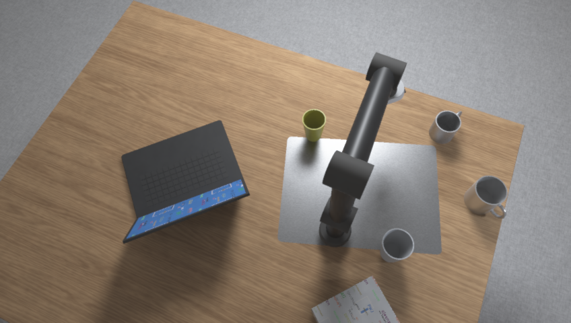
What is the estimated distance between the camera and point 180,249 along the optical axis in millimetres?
1247

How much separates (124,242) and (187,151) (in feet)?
1.276

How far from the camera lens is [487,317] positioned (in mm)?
1806

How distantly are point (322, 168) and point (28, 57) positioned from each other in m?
2.102

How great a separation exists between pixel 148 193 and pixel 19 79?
5.485 ft

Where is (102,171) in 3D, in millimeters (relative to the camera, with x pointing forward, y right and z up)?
(1362, -595, -32)

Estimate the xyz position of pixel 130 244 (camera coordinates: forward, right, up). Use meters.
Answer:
(1.260, -0.463, -0.249)

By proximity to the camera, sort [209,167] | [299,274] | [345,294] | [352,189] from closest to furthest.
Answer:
1. [352,189]
2. [345,294]
3. [299,274]
4. [209,167]

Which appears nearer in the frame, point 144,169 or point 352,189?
point 352,189

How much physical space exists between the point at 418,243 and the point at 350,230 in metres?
0.204

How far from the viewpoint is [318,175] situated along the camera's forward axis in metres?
1.323

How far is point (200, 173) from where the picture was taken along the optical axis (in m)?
1.329

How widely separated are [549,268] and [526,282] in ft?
0.431

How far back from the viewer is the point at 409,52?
238.0 centimetres

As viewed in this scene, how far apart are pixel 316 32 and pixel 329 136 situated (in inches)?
50.54

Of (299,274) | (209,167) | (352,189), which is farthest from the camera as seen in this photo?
(209,167)

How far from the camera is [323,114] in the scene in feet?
4.244

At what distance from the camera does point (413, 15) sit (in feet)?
8.156

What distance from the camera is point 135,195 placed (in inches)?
51.58

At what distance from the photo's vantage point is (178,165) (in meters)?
1.344

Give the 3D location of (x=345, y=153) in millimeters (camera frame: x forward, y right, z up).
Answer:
(815, 115, 16)

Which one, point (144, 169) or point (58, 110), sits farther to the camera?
point (58, 110)

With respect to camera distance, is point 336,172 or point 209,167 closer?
point 336,172
